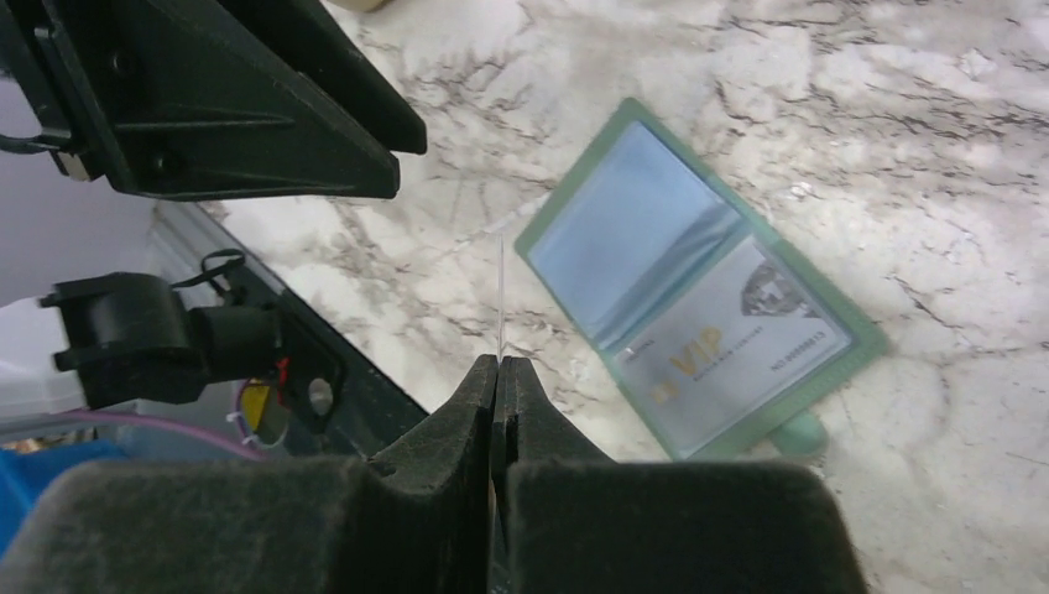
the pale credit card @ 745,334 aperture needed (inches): 2.3
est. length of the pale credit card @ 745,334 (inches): 3.6
